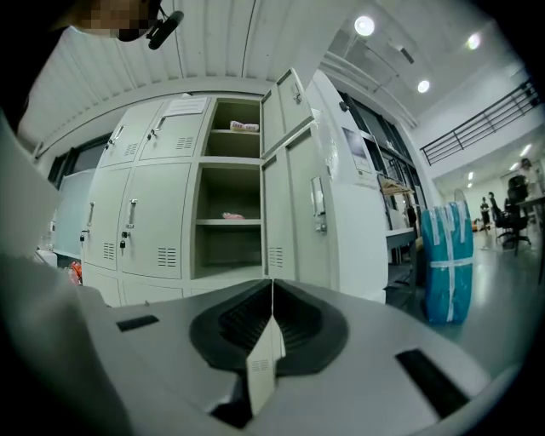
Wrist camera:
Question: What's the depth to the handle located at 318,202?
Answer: 28.2 centimetres

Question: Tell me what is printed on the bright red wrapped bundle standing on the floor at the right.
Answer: The bundle is blue, not red

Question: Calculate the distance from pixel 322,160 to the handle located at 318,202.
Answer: 10.2 centimetres

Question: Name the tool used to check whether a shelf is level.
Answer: A spirit level

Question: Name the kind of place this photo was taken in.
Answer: An indoor workspace with lockers

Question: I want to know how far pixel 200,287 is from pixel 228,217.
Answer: 27.2 centimetres

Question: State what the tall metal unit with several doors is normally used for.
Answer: Storing belongings

